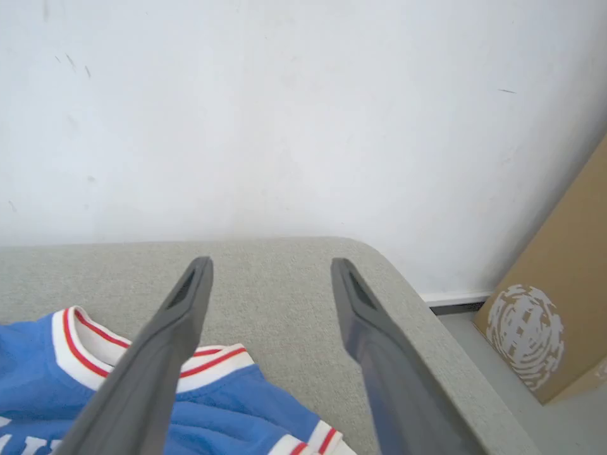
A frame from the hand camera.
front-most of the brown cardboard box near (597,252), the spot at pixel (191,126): The spot at pixel (191,126)
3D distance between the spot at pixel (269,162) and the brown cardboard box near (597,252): 61 centimeters
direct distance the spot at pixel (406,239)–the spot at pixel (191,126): 48 centimeters
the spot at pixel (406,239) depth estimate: 68 centimeters
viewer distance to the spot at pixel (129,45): 35 centimeters
